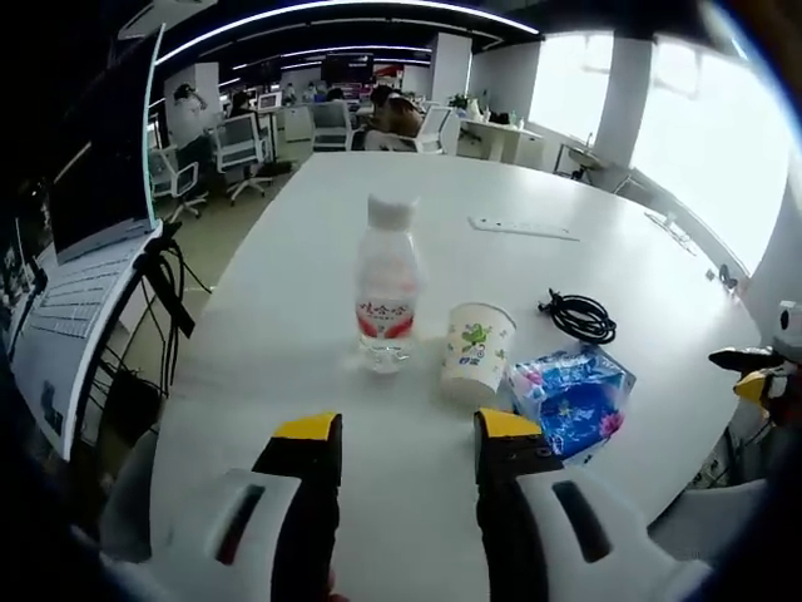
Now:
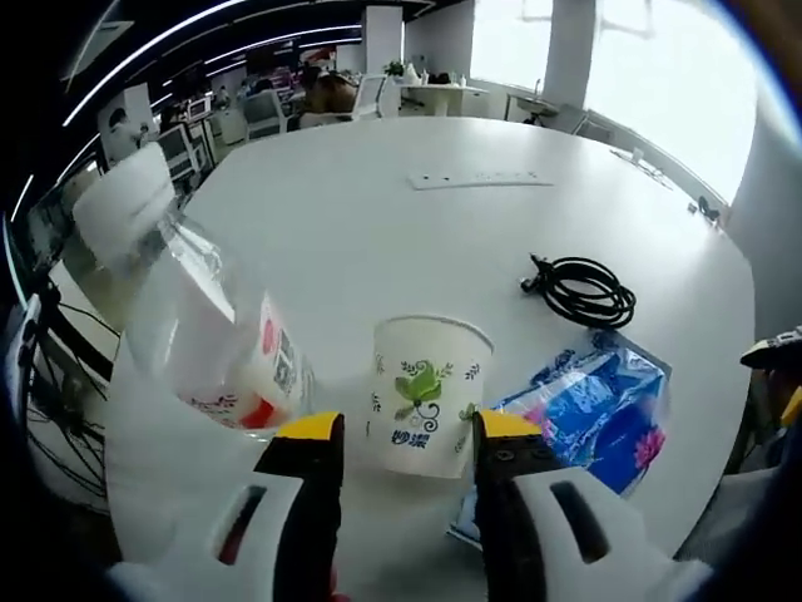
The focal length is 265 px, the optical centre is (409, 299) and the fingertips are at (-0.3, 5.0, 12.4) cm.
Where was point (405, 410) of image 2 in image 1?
[467, 347]
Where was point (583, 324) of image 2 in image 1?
[576, 337]
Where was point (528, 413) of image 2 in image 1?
[530, 374]
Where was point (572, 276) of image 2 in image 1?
[575, 308]
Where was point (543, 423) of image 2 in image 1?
[538, 382]
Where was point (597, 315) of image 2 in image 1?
[586, 333]
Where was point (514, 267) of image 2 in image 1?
[536, 295]
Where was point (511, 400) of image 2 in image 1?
[522, 365]
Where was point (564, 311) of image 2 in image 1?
[564, 327]
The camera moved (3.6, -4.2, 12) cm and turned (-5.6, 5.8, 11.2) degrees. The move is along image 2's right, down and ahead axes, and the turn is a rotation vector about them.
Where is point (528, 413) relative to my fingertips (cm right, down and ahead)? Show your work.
Same point in image 1: (530, 374)
Lens distortion: too large to triangulate
Depth ~ 14.2 cm
Right of the camera ~ 7.4 cm
Down from the camera ~ 7.1 cm
Offset = (right, down, depth) - fingertips = (7.4, 7.1, 14.2) - (-0.3, 5.0, 12.4) = (7.7, 2.1, 1.8) cm
Would closing now pinch that exact spot? no
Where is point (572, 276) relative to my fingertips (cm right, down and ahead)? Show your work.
Same point in image 1: (575, 308)
Lens distortion: too large to triangulate
Depth ~ 24.6 cm
Right of the camera ~ 17.5 cm
Down from the camera ~ -2.4 cm
Offset = (right, down, depth) - fingertips = (17.5, -2.4, 24.6) - (-0.3, 5.0, 12.4) = (17.8, -7.4, 12.2) cm
Would closing now pinch that exact spot? no
